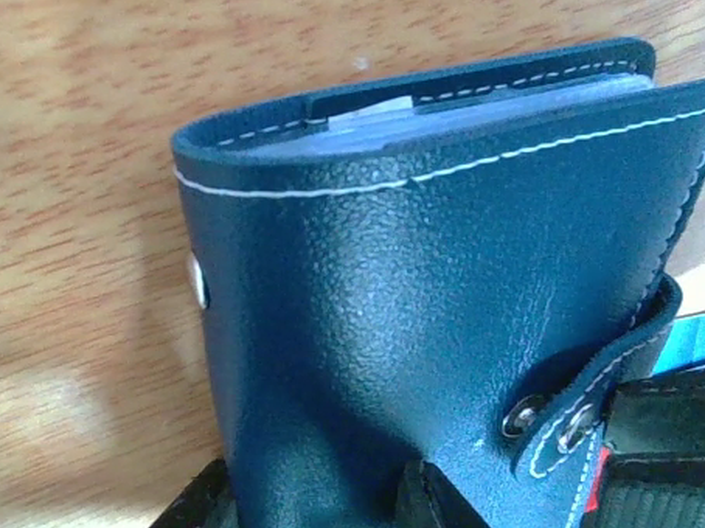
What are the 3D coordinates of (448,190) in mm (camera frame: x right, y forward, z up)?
(10, 65, 8)

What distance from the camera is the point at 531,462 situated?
101 mm

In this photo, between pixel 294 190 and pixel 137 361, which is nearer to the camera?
pixel 294 190

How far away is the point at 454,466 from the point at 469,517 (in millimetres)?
21

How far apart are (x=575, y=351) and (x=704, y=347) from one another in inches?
3.18

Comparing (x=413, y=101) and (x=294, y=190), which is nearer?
(x=294, y=190)

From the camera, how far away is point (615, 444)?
0.369 ft

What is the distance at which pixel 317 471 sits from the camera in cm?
7.7

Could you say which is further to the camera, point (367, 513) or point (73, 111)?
point (367, 513)

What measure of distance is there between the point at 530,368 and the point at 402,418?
0.93 inches

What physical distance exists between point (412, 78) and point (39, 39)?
4.2 cm

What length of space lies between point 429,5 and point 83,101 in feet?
0.139

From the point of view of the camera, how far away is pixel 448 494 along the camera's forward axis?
7.9 cm

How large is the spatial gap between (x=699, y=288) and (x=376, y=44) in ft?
0.349

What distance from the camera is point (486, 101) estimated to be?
0.078 metres

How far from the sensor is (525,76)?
8.3 cm

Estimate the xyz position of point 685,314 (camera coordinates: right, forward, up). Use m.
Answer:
(0.077, 0.144, -0.012)

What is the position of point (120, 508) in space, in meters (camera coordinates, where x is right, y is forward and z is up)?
(-0.034, 0.087, -0.036)

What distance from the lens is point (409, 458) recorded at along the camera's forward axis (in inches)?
3.38

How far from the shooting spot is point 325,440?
0.074 metres

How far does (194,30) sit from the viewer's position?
0.063 metres
